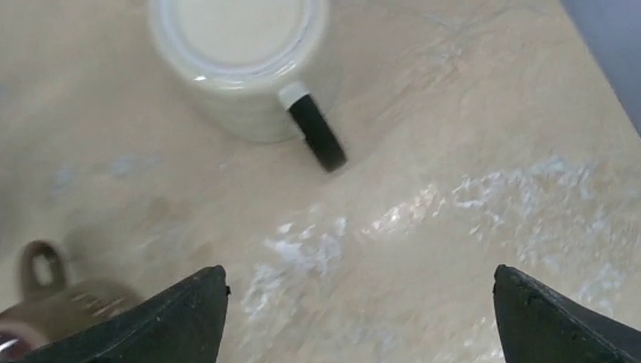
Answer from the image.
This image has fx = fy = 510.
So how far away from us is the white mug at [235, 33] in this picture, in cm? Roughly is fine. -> 23 centimeters
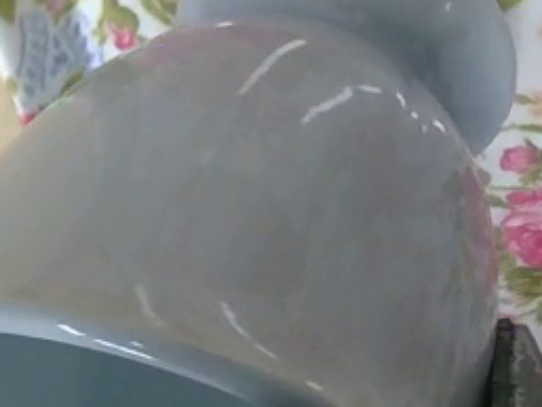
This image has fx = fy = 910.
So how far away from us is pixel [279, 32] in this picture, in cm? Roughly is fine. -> 13 centimeters
